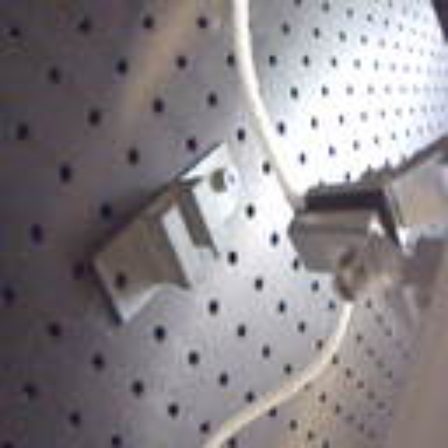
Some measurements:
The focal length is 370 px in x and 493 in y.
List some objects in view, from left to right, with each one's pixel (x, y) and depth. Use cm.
1. metal clamp block: [162, 246]; 16.7 cm
2. silver screw: [229, 176]; 20.4 cm

